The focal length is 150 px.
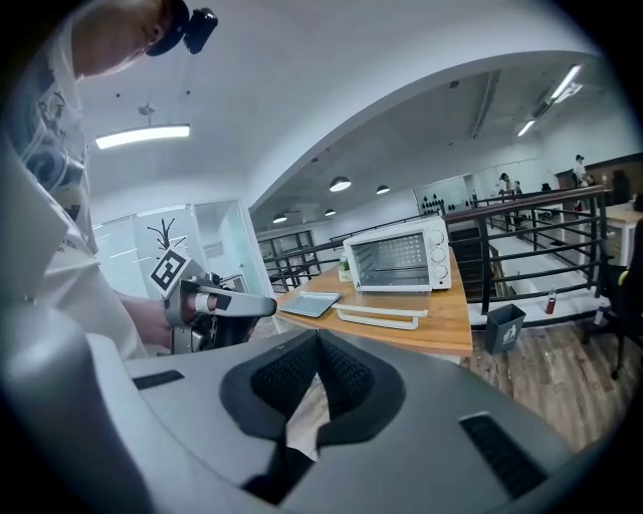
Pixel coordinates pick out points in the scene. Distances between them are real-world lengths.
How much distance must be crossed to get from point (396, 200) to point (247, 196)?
538.1cm

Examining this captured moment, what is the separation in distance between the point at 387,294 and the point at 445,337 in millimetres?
329

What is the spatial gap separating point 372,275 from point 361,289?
0.561 feet

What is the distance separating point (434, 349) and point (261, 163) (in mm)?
3184

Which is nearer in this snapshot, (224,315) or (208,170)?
(224,315)

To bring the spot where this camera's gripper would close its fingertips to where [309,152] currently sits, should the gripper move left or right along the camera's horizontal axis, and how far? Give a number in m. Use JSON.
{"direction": "left", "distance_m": 0.124}

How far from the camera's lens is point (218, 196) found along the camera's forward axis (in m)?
2.556

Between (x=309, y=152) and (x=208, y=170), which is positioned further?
(x=208, y=170)

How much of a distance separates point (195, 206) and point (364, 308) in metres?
3.261

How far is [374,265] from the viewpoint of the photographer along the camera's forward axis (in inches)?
34.01

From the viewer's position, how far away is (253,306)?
0.176 m

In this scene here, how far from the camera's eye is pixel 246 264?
10.915ft

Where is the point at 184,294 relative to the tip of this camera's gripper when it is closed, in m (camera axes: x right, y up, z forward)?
(-0.162, 0.001, 0.041)

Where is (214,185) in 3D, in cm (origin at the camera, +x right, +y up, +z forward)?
(-208.9, 135.1, 249.4)

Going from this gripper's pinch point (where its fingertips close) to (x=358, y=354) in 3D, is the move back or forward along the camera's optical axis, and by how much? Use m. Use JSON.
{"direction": "back", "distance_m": 0.035}

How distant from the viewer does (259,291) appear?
3274 millimetres

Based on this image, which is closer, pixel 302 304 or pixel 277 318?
pixel 302 304

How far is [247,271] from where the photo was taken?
341.8 centimetres

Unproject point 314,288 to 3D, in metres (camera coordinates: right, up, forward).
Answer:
(-0.034, -0.237, 0.995)

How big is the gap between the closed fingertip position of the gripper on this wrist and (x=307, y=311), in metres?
0.623

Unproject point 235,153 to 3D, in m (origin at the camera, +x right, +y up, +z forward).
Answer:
(-1.769, 2.105, 2.590)

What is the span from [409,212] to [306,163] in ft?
16.570

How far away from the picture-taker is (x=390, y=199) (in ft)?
18.517

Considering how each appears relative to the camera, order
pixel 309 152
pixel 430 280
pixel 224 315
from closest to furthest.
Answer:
pixel 224 315 < pixel 430 280 < pixel 309 152

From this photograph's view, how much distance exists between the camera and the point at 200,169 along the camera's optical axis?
2.279 m

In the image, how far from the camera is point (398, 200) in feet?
18.109

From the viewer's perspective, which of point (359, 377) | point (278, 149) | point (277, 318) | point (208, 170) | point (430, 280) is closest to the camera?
point (359, 377)
